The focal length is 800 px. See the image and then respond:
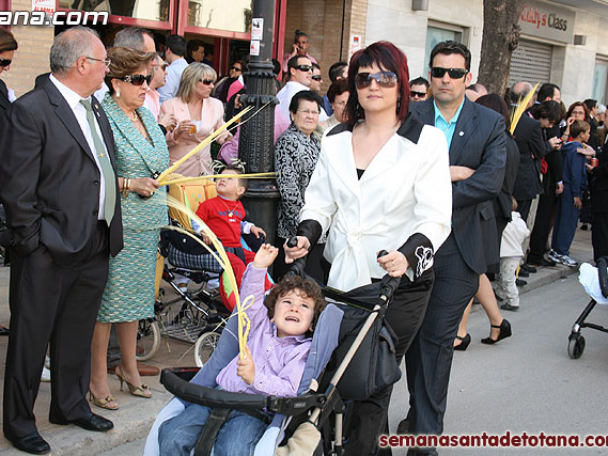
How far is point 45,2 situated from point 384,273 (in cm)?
746

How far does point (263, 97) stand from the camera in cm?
673

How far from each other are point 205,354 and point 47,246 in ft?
7.14

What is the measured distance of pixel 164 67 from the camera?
7.31m

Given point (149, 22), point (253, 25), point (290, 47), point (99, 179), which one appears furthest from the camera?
point (290, 47)

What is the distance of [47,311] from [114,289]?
67 centimetres

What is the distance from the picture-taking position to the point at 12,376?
169 inches

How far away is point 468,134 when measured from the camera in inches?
191

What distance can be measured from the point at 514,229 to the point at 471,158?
3974 mm

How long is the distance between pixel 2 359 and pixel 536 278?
7.05m

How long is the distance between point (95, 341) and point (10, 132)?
1490 millimetres

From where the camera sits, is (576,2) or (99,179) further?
(576,2)

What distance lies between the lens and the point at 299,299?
385 cm

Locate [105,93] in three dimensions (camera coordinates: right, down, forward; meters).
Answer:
(-1.26, -0.85, 5.07)

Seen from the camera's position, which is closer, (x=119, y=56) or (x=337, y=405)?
(x=337, y=405)

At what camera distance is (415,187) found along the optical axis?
4.03 meters

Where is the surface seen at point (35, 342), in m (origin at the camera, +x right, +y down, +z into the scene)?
(-1.45, 0.62, 4.32)

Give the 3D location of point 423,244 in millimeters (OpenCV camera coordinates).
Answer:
(575, 77, 3873)

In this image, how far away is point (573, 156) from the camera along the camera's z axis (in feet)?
38.2

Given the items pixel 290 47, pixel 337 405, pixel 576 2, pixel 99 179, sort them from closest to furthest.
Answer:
1. pixel 337 405
2. pixel 99 179
3. pixel 290 47
4. pixel 576 2

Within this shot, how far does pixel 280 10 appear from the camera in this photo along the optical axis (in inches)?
548

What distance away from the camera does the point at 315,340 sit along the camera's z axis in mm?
3613
